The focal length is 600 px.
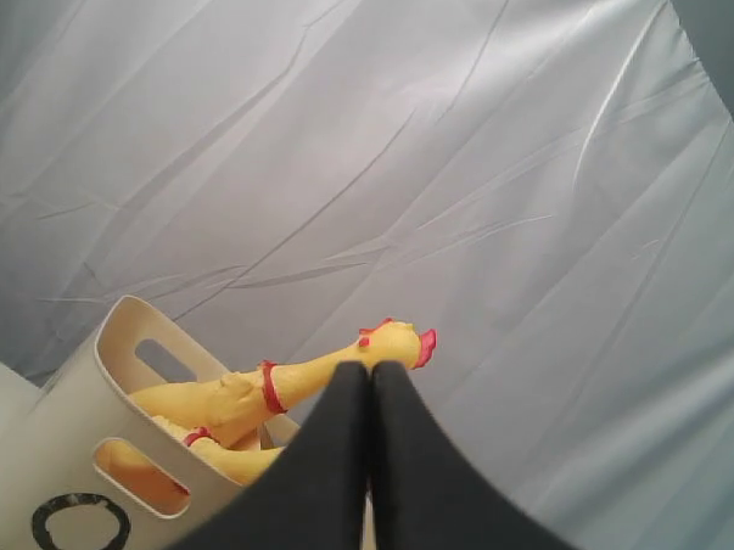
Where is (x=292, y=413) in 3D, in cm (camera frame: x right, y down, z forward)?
(-10.8, 20.0, 88.5)

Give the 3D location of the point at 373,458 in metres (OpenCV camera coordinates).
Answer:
(0.001, 0.031, 0.104)

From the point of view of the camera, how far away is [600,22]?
87.6 cm

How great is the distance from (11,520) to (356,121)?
586 mm

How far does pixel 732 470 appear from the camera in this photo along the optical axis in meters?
1.197

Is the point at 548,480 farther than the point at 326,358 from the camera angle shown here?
Yes

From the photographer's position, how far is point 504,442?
1.023m

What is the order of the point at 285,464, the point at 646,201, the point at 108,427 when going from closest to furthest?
the point at 285,464
the point at 108,427
the point at 646,201

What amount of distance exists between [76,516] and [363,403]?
0.420 metres

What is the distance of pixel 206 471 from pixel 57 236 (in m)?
0.457

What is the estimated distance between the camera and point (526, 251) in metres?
0.945

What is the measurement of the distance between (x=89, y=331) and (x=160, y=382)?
0.191m

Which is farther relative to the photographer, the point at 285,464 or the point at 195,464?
the point at 195,464

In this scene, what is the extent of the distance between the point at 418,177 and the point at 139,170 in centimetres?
37.6

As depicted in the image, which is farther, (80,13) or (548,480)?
(548,480)

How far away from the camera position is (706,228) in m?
1.030

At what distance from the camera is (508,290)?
0.953 m

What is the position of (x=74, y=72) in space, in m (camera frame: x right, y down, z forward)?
(-0.354, -0.246, 0.720)

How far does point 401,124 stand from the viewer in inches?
32.65

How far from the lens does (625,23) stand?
886 mm

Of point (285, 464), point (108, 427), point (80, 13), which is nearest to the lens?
point (285, 464)

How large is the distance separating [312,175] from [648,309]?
633 mm

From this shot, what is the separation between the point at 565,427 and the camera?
3.460 ft
